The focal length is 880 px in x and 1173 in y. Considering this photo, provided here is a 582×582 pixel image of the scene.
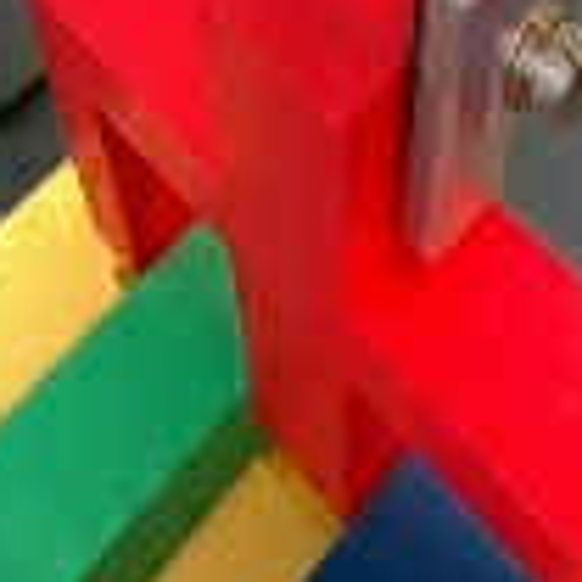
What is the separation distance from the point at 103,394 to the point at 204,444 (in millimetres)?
26

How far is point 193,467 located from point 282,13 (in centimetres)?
9.7

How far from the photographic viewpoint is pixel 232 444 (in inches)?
8.44

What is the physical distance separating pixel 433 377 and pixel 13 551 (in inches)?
3.96

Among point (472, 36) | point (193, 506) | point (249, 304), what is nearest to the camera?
point (472, 36)

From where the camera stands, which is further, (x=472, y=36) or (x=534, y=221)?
(x=534, y=221)

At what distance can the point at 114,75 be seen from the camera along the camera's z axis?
0.18 m

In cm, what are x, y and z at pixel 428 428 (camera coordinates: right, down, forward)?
(2.3, 1.8, 14.9)

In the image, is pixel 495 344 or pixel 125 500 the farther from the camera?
pixel 125 500

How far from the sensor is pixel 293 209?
0.483 ft

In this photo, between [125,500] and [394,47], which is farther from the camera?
[125,500]

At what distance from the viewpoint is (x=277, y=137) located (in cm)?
13.9

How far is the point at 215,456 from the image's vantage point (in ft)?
0.69

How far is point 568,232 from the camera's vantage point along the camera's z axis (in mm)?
325

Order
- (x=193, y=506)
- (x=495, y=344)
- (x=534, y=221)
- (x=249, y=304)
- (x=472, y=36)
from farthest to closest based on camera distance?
(x=534, y=221), (x=193, y=506), (x=249, y=304), (x=495, y=344), (x=472, y=36)

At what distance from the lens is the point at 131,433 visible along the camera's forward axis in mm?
203

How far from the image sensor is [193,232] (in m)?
0.23

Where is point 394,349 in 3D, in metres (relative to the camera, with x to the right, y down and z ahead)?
(0.018, 0.007, 0.149)

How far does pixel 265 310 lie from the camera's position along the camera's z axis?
17.8 centimetres

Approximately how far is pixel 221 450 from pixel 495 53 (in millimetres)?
118

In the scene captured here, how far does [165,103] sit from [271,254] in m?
0.04

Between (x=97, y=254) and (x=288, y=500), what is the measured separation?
3.22 inches

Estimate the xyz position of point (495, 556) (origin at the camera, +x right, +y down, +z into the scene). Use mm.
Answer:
(44, 43, 187)
